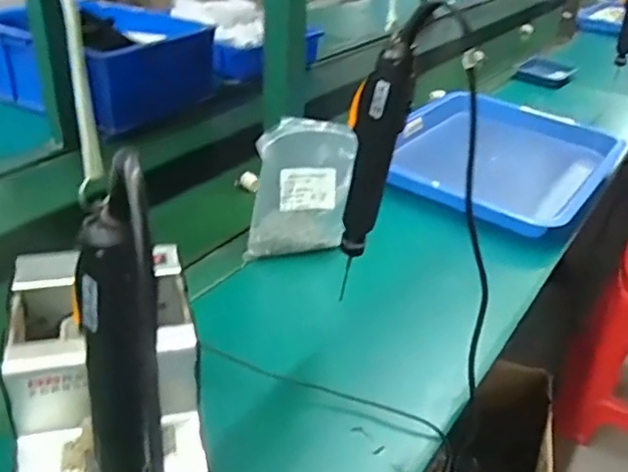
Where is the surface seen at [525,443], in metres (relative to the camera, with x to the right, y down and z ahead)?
(0.373, 0.366, 1.106)

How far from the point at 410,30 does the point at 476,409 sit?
81.3 centimetres

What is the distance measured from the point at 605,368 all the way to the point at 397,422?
1.01 meters

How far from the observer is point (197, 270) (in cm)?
77.8

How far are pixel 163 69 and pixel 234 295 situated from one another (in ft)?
1.95

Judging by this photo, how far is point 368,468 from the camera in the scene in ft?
1.76

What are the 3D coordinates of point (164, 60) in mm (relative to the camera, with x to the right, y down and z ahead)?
(-280, -326, 1167)

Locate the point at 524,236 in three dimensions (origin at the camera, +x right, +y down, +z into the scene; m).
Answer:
(0.294, 0.001, 0.876)

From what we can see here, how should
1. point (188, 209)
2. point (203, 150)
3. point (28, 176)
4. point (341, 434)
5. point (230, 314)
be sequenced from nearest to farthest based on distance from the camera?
point (341, 434) < point (230, 314) < point (188, 209) < point (28, 176) < point (203, 150)

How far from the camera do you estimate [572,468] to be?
55.06 inches

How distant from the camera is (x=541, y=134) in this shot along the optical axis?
46.01 inches

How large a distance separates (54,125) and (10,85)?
256mm

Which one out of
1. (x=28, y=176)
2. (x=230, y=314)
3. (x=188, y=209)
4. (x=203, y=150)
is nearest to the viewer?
(x=230, y=314)

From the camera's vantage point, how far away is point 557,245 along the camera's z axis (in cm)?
86.7

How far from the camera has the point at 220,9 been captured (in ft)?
4.69

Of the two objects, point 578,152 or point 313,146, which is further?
point 578,152

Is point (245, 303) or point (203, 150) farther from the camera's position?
point (203, 150)

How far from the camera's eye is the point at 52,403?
41.9 cm

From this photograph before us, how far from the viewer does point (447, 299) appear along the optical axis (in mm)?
810

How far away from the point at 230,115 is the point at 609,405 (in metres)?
1.05

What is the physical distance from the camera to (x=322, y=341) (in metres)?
0.78

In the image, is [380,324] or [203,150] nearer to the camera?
[380,324]

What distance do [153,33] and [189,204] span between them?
50.7cm
